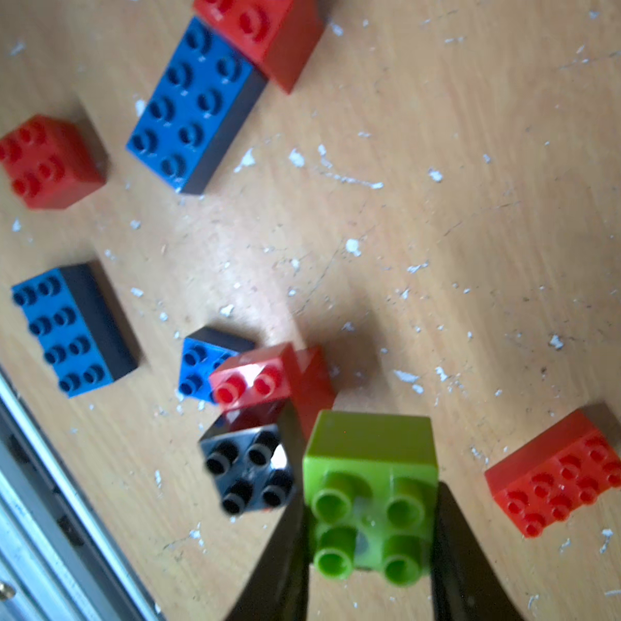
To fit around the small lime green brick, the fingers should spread 3.1 centimeters.
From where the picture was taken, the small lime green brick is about 8.1 centimeters away.
